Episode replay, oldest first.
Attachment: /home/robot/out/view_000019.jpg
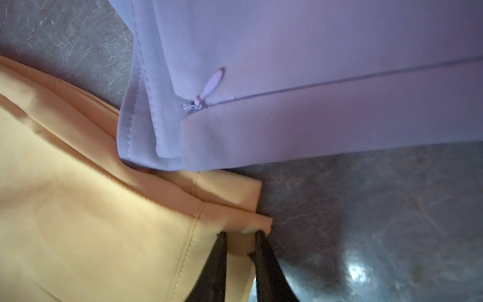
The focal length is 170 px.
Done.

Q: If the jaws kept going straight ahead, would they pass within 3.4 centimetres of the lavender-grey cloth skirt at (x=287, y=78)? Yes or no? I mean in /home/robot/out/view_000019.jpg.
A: no
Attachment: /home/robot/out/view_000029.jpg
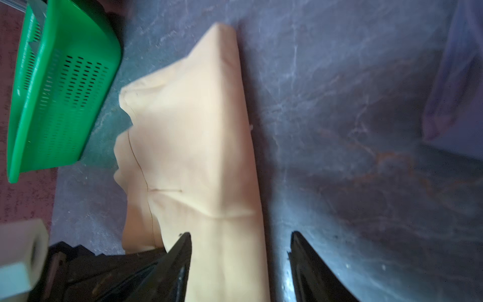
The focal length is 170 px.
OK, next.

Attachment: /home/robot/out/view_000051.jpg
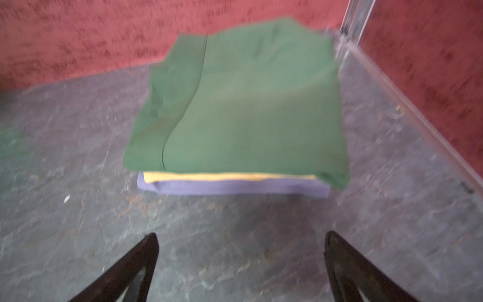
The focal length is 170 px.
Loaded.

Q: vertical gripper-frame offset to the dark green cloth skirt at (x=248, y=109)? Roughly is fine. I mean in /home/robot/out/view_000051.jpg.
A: 5 centimetres up relative to the gripper axis.
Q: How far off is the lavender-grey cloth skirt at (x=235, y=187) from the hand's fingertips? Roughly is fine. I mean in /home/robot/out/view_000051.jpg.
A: 9 centimetres in a straight line.
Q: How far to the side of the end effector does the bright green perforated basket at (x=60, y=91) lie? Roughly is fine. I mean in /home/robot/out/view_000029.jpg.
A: Close to 29 centimetres left.
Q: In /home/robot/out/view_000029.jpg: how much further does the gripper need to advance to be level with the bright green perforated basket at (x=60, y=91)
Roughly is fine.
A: Around 22 centimetres forward.
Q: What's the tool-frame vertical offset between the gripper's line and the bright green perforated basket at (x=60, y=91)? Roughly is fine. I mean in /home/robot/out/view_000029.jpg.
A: Looks like 4 centimetres up.
